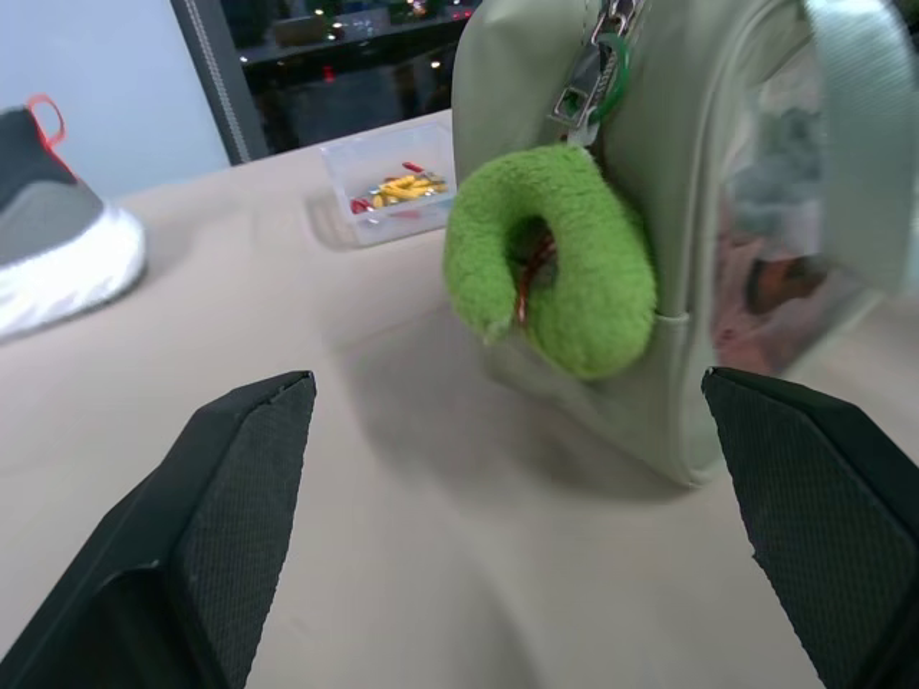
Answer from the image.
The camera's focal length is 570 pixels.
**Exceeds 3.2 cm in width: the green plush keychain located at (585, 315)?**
Yes.

